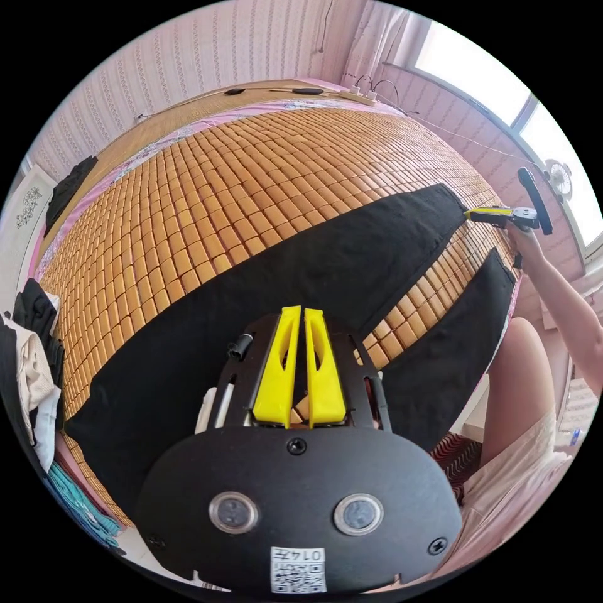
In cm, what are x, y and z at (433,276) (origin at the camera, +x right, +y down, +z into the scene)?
(17.1, -4.2, 19.4)

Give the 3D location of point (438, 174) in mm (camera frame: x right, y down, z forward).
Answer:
(320, -317, 269)

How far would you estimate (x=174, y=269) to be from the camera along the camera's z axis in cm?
17.3

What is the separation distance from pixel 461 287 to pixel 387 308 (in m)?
0.15

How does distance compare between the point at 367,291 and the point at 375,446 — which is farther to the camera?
the point at 367,291

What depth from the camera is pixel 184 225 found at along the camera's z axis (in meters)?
0.19

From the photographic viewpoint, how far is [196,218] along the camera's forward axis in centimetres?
19.2

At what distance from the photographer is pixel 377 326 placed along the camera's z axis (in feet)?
0.57

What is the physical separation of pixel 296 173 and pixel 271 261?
161 millimetres

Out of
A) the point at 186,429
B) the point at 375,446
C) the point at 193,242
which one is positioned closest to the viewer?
the point at 375,446

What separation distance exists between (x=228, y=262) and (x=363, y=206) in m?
0.19

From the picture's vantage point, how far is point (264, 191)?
0.21 meters

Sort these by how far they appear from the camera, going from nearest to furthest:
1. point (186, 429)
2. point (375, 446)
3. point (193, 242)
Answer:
point (375, 446), point (186, 429), point (193, 242)

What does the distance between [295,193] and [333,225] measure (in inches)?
2.91

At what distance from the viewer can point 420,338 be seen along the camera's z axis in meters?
0.17

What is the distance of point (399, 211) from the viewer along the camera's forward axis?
211 mm

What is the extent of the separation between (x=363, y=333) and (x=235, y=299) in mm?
133

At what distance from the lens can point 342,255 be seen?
0.19 metres

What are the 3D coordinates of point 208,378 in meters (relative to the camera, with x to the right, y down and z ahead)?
(-0.090, 0.067, 0.147)

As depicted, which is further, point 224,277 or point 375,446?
point 224,277

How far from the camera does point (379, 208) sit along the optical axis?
0.21m

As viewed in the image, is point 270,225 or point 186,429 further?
point 270,225

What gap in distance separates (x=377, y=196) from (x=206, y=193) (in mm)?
252
